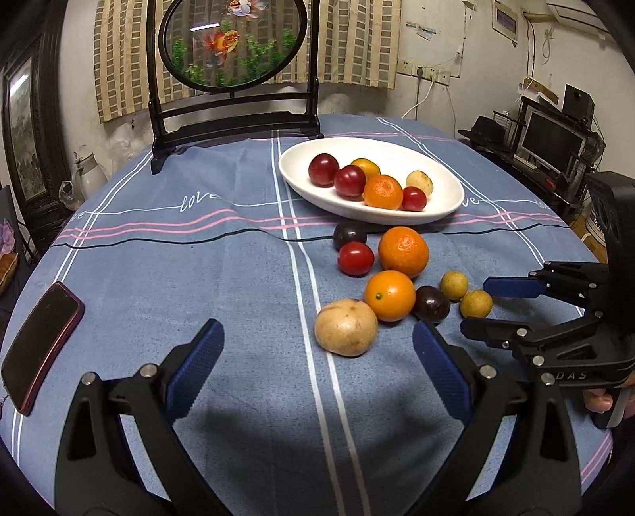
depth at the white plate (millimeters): 382
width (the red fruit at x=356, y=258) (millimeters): 30
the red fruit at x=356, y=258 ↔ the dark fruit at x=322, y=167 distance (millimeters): 144
